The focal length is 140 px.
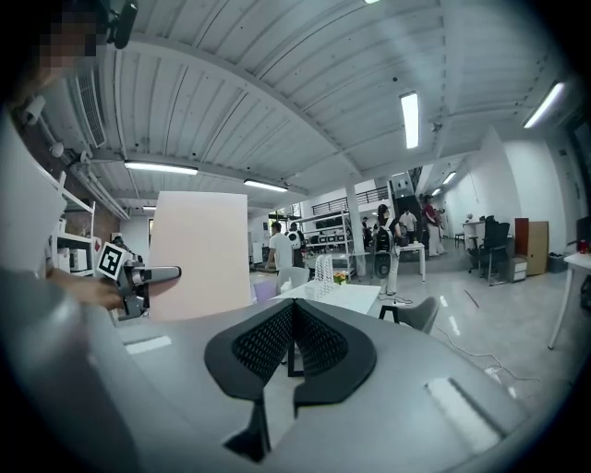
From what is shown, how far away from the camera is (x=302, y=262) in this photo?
10.486 ft

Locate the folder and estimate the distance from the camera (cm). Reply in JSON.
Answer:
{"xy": [200, 254], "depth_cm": 27.3}

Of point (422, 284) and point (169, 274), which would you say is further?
point (422, 284)

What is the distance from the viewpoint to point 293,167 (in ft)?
10.23

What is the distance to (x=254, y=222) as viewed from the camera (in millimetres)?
6059

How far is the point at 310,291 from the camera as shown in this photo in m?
0.89

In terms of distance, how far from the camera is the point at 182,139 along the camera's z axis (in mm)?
1563

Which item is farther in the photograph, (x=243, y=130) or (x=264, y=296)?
(x=243, y=130)

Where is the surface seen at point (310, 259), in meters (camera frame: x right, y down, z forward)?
(0.373, 0.720, 3.539)

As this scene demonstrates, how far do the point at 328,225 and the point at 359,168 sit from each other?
1.80 metres

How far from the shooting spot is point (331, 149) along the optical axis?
7.238 ft

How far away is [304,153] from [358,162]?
143.1cm

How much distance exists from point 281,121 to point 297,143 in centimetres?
60.7

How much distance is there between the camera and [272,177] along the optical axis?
3520 millimetres

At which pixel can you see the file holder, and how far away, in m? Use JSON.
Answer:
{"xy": [323, 272], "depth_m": 1.022}

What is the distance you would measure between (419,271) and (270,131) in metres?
4.50

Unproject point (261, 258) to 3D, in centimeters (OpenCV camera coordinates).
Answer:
(-159.3, 125.1, 628.7)

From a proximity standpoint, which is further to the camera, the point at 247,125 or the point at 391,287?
the point at 391,287

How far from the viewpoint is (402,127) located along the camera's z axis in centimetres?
174.0
